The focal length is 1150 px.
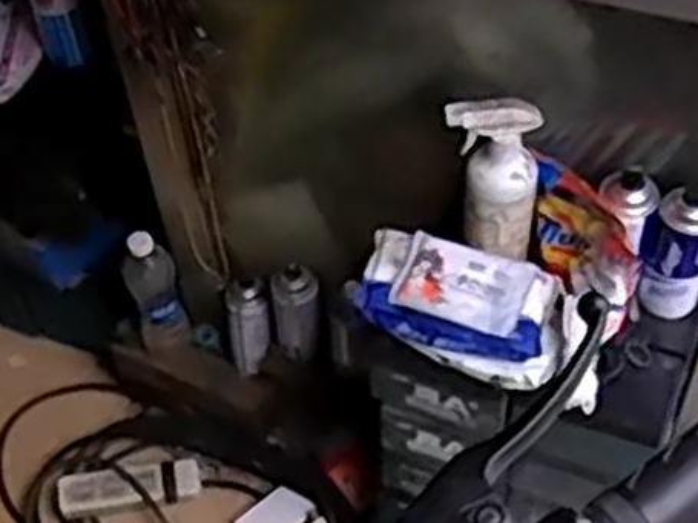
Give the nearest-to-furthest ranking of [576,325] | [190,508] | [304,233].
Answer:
[576,325]
[304,233]
[190,508]

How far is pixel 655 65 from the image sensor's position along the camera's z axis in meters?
1.045

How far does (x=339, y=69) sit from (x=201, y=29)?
0.494 ft

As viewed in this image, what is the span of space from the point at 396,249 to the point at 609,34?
308mm

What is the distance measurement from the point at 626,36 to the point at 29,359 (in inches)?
44.22

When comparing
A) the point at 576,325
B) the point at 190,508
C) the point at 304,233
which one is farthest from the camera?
the point at 190,508

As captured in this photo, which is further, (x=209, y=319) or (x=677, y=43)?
(x=209, y=319)

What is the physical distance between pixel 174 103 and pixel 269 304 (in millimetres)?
333

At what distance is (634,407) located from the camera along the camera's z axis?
1112 mm

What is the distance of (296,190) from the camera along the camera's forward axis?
1.399 meters

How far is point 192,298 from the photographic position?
1618 mm

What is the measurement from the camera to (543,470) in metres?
1.232

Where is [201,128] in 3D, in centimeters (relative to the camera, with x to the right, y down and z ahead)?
(-16.9, -15.3, 132.4)

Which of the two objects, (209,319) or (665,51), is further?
(209,319)

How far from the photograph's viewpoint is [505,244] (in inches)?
46.57

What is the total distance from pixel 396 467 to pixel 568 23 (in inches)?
22.61

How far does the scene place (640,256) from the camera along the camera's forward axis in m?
1.128

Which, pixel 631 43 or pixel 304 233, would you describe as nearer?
pixel 631 43

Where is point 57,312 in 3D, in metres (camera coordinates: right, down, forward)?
(-0.440, 0.076, 1.739)

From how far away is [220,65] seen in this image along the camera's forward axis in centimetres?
125.0

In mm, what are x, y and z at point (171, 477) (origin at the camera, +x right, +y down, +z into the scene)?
(-251, 304, 1621)

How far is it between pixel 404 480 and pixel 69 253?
0.573m

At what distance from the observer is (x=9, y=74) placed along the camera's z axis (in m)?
1.461
